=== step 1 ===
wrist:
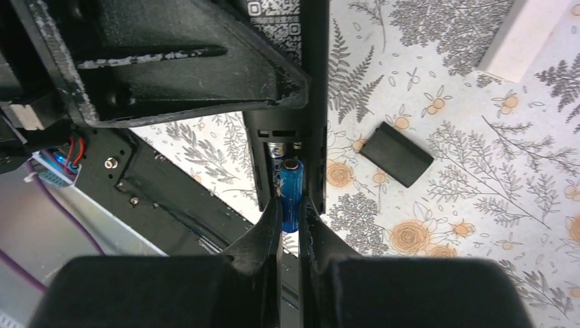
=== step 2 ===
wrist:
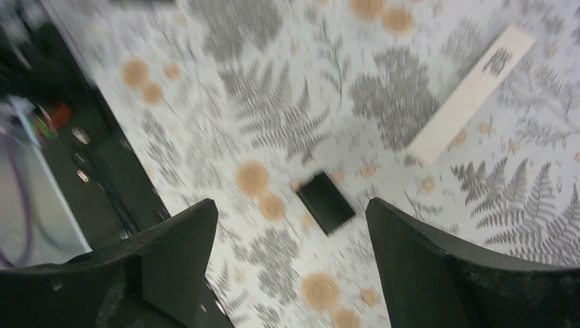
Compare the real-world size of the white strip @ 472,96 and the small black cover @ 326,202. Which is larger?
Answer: the white strip
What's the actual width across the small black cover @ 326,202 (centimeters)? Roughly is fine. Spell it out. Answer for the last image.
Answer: four centimetres
